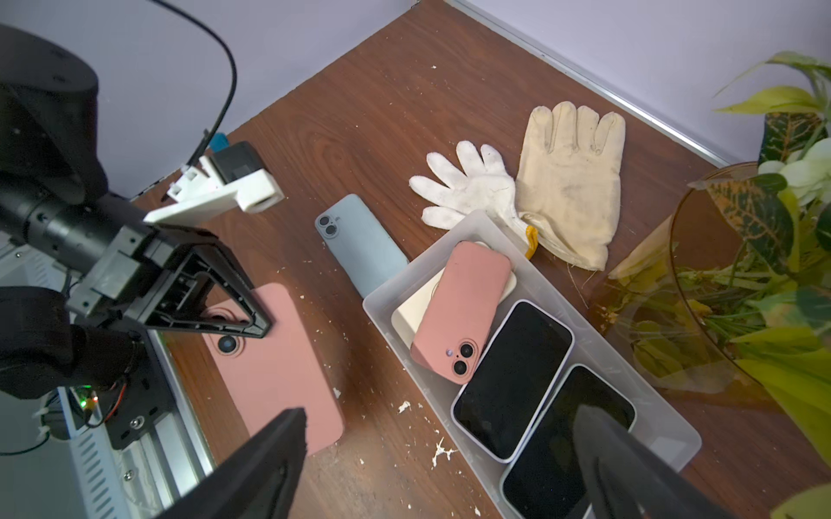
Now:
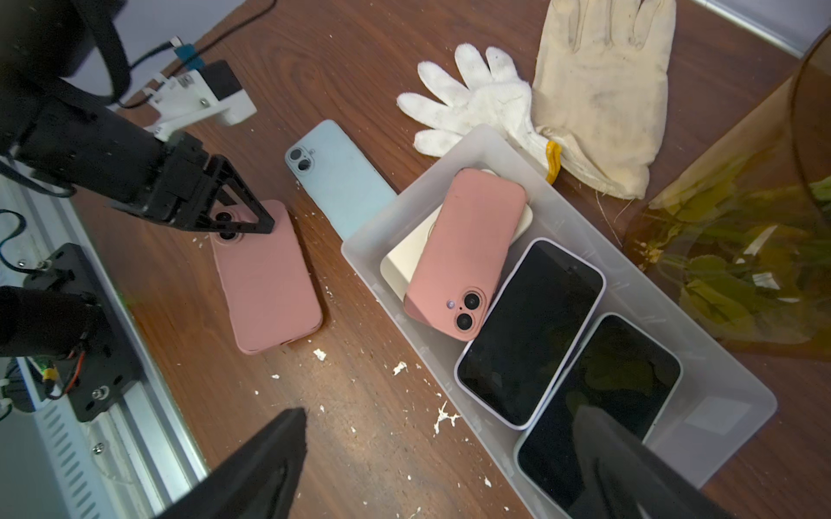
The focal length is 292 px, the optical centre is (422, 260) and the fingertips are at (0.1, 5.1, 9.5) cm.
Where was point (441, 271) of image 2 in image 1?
[442, 324]
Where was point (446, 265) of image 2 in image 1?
[446, 319]
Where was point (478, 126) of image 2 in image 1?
[473, 211]
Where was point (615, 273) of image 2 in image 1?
[581, 331]
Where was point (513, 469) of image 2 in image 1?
[499, 498]
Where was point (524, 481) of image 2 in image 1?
[508, 509]
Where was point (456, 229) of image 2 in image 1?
[455, 290]
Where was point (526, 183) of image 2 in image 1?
[510, 255]
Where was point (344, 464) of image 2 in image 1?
[352, 493]
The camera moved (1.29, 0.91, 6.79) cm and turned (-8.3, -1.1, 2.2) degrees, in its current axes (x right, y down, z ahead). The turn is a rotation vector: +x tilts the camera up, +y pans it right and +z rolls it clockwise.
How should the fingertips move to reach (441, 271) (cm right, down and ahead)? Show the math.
In image 1: (442, 324)
Lens distortion: small
Corrected for the turn = (442, 324) rotated by (8.3, 1.1, -2.2) degrees = (449, 280)
Disparity in y = 280 − 271 = 9 px, too small to triangulate
Estimated depth ≈ 28.0 cm
Right of the camera = (x − centre x) × depth / focal length = (441 − 422) × 28.0 / 292 = 1.8 cm
Down from the camera = (y − centre y) × depth / focal length = (271 − 260) × 28.0 / 292 = 1.1 cm
Offset = (right, down, depth) − fingertips = (1.8, 1.1, 28.0) − (0.1, 5.1, 9.5) = (1.7, -4.0, 18.5) cm
Between the fingers? no
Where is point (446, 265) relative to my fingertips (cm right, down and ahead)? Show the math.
In image 1: (446, 319)
Lens distortion: small, but non-square pixels can throw off triangulation
Estimated depth ≈ 28.2 cm
Right of the camera = (x − centre x) × depth / focal length = (446 − 422) × 28.2 / 292 = 2.3 cm
Down from the camera = (y − centre y) × depth / focal length = (265 − 260) × 28.2 / 292 = 0.5 cm
Offset = (right, down, depth) − fingertips = (2.3, 0.5, 28.2) − (0.1, 5.1, 9.5) = (2.2, -4.6, 18.7) cm
Between the fingers? no
